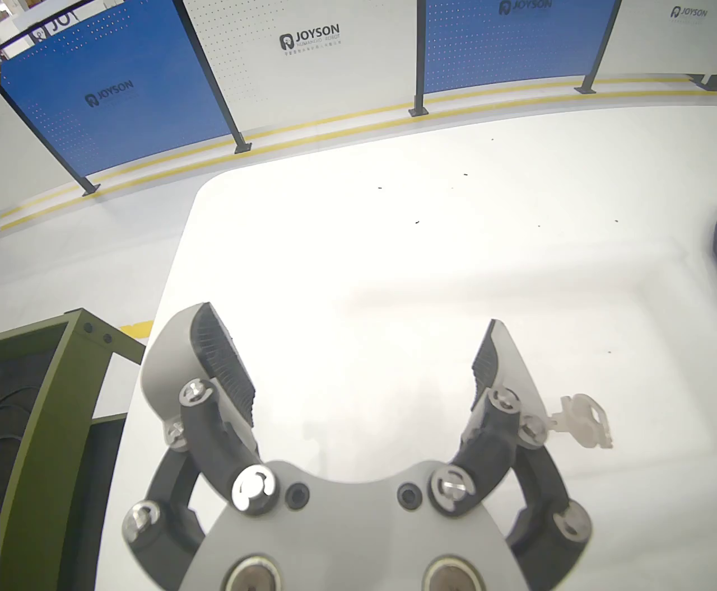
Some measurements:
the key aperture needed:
28 mm
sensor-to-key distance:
146 mm
